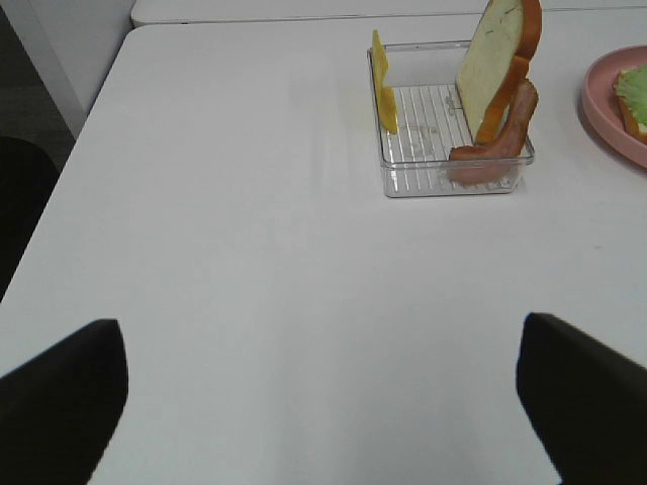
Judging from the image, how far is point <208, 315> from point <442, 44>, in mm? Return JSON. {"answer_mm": 389}
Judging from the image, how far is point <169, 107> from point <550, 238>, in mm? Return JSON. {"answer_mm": 425}
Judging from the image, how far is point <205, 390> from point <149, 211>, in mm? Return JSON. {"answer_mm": 191}
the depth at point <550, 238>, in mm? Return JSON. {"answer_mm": 437}
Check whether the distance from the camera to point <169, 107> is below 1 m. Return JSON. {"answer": true}
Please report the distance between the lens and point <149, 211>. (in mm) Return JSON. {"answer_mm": 475}
